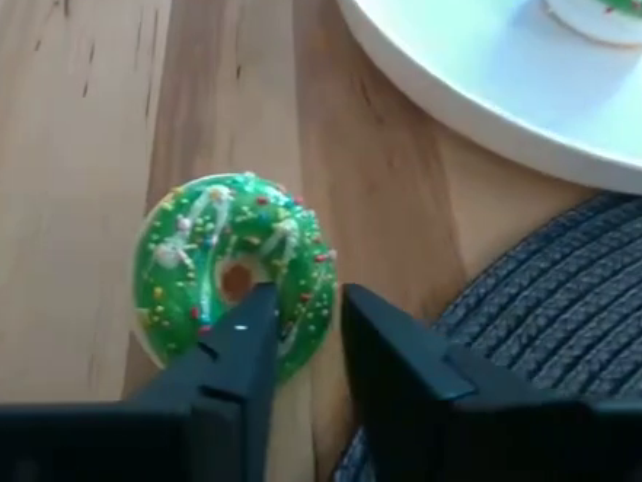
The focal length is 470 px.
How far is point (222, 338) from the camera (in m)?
0.076
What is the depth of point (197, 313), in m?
0.096
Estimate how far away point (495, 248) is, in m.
0.129
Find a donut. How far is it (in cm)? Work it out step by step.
Position in the image: (230, 236)
Endpoints: (134, 261), (336, 286)
Size in the image = √((336 - 134)² + (286 - 261)²) = 204 px
Physical size ≈ 4.4 cm
Depth = focal length × physical size / size in the image = 470 × 4.4 / 204 = 10.1 cm
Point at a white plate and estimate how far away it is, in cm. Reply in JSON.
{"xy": [606, 115], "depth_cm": 14.5}
